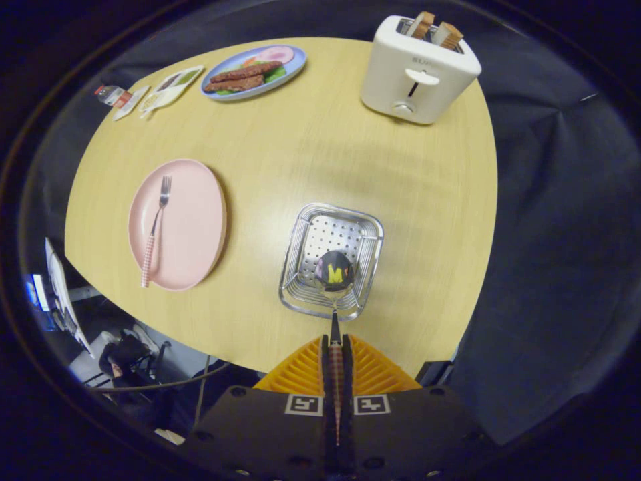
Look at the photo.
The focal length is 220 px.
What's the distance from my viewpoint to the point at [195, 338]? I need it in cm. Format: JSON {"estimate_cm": 28.4}
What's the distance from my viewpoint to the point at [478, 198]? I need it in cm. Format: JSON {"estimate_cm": 25.5}
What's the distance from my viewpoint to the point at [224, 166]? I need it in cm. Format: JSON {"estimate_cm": 27.8}
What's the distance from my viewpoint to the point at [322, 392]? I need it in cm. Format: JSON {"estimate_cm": 7.1}
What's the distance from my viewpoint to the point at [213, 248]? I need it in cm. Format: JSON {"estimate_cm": 27.2}
